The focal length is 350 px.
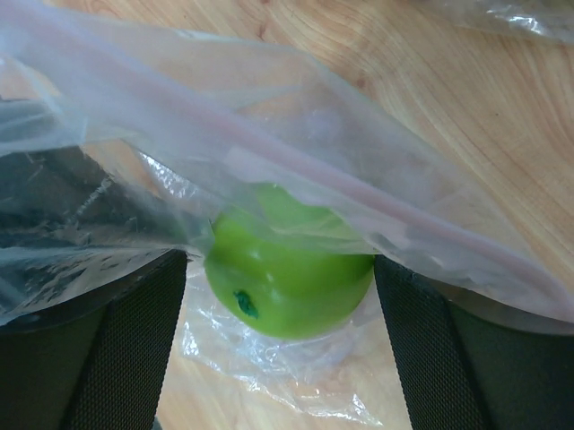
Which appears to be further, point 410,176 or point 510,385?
point 410,176

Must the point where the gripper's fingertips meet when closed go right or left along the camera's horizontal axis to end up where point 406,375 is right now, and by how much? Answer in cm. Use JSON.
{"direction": "right", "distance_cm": 4.2}

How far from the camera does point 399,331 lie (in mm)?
120

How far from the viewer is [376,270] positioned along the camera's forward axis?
15.0 centimetres

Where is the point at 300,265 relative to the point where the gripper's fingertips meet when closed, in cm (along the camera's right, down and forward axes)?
(0.8, 0.1, -0.9)

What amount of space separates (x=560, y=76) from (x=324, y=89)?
0.364 ft

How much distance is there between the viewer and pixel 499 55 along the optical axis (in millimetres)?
161

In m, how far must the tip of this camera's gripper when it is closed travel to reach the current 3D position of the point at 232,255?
0.021

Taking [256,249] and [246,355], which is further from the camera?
[246,355]

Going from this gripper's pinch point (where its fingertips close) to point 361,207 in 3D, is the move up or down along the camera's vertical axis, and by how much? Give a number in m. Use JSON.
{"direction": "up", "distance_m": 0.023}

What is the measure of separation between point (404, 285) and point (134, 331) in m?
0.085

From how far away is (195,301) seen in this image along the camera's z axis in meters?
0.236

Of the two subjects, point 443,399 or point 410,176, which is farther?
point 410,176

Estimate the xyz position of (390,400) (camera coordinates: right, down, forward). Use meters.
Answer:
(0.059, 0.103, 0.188)

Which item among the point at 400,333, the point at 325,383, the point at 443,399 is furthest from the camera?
the point at 325,383

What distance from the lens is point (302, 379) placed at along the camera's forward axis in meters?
0.213

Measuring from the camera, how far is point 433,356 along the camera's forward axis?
0.094 meters

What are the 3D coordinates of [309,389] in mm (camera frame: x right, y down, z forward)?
(16, 108, 211)

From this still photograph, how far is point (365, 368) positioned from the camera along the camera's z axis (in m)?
0.194

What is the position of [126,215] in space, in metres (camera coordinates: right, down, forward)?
(-0.071, 0.001, 0.156)

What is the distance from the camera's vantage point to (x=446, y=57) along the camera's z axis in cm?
17.2

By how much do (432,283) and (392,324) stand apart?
31 mm

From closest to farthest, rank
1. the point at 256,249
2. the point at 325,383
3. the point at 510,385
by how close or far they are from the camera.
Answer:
the point at 510,385 → the point at 256,249 → the point at 325,383

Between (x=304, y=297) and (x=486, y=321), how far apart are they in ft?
0.243

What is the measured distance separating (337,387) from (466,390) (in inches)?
5.52

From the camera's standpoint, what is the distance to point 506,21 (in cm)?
15.7

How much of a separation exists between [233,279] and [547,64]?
16.9 centimetres
